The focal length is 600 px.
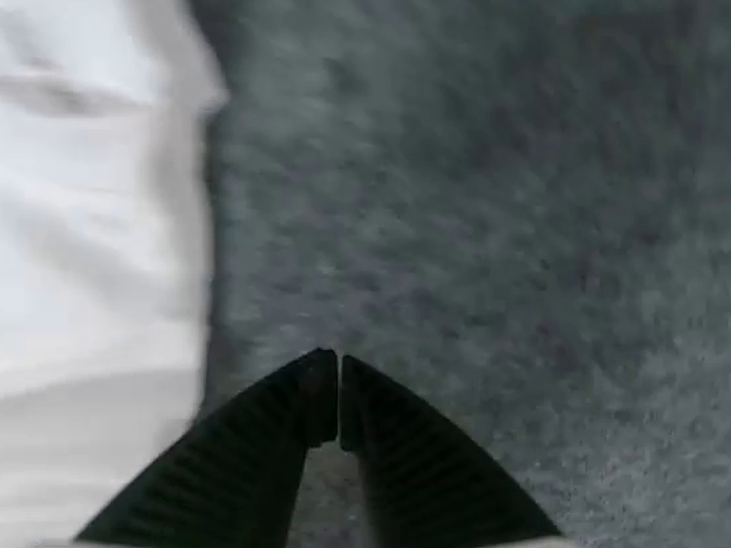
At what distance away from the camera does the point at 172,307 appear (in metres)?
0.18

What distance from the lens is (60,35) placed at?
0.16 meters

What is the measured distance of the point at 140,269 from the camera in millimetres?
180

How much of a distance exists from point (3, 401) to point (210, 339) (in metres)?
0.07

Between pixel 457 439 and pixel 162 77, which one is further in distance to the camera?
pixel 162 77

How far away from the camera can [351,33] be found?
0.15 meters

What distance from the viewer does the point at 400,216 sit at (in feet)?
0.57

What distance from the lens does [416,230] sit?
0.576 feet

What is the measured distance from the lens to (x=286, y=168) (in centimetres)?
16.9

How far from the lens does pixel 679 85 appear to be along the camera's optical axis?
0.16 metres

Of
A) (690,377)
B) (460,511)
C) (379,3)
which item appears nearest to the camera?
(460,511)

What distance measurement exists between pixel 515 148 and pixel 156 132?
9.9cm

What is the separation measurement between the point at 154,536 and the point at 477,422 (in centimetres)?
13.8

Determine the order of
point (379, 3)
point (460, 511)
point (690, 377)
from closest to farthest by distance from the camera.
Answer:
point (460, 511) → point (379, 3) → point (690, 377)

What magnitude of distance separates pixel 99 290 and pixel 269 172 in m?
0.07

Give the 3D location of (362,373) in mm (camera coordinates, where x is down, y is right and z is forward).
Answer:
(21, -1, 126)

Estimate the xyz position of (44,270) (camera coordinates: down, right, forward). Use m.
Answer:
(-0.001, -0.096, 0.181)

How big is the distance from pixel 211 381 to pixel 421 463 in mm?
115

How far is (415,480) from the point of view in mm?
93

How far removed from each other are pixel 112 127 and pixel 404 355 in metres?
0.11

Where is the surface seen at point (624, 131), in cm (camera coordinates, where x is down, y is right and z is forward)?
(-3.9, 7.0, 16.5)

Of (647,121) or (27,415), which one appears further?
(27,415)

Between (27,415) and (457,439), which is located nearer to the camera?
(457,439)
